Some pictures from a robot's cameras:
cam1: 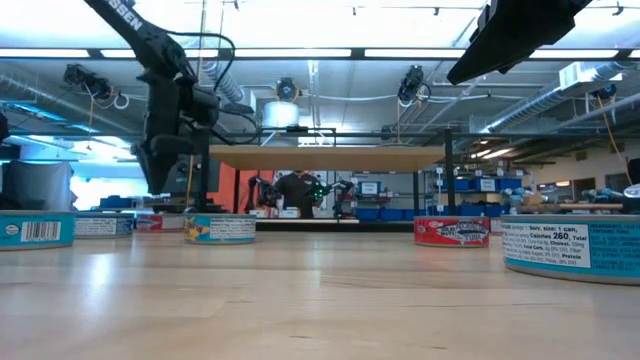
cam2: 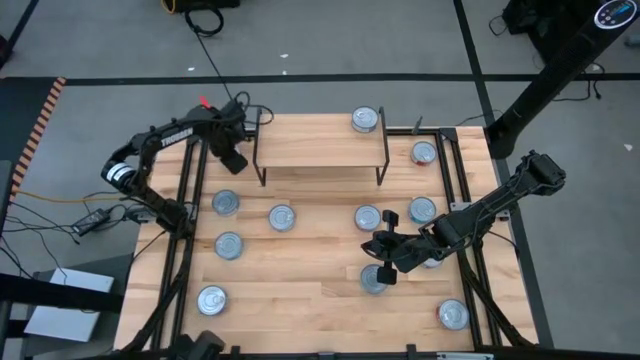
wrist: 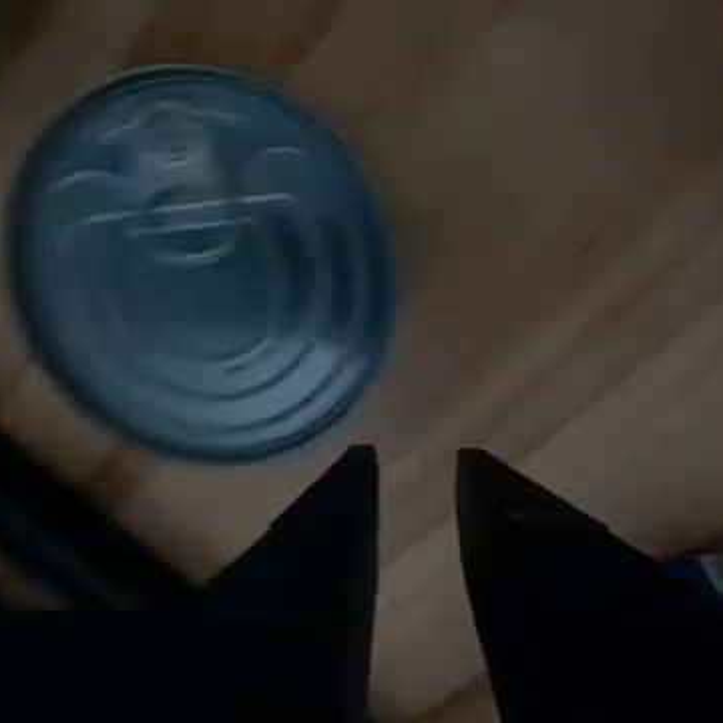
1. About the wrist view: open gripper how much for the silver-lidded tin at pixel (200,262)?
I'd put it at 0.097 meters.
